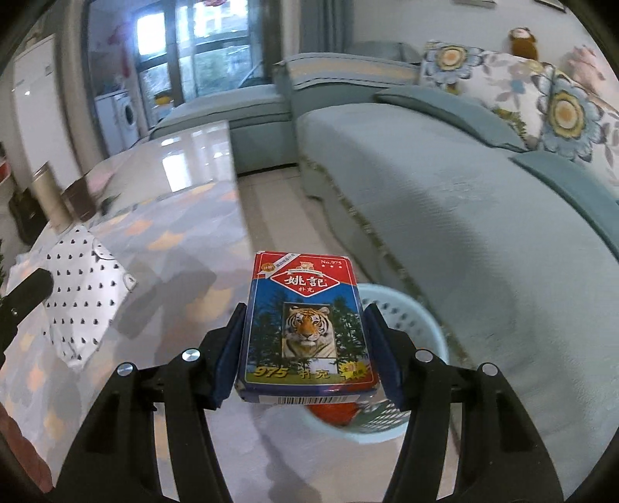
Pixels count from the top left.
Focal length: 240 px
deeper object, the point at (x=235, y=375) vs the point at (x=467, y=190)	the point at (x=467, y=190)
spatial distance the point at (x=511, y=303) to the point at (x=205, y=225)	45 cm
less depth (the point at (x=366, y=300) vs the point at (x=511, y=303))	the point at (x=511, y=303)
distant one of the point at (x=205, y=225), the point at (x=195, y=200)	the point at (x=195, y=200)
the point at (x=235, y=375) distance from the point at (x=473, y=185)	45 cm
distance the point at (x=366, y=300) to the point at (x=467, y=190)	27 cm
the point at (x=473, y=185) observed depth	35 cm
